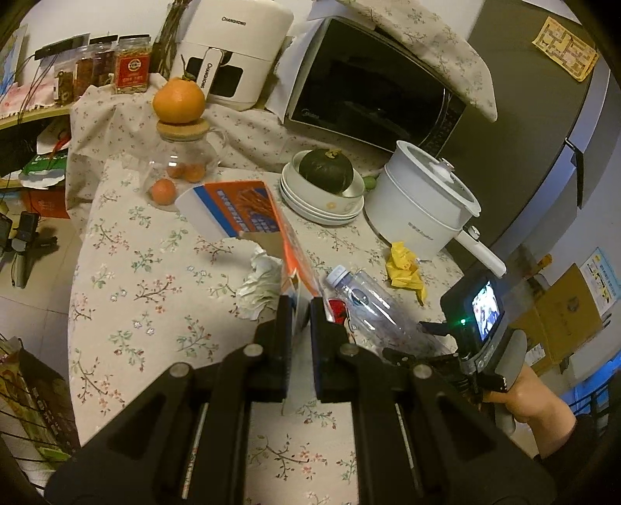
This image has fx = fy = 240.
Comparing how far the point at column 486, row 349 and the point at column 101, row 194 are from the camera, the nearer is the point at column 486, row 349.
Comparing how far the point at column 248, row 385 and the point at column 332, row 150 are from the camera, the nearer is the point at column 248, row 385.
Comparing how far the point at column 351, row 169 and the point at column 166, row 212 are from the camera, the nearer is the point at column 166, row 212.
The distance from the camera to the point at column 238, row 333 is 10 inches.
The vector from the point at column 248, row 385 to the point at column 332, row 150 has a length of 16 inches.
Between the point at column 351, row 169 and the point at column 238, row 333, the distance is 13 inches.
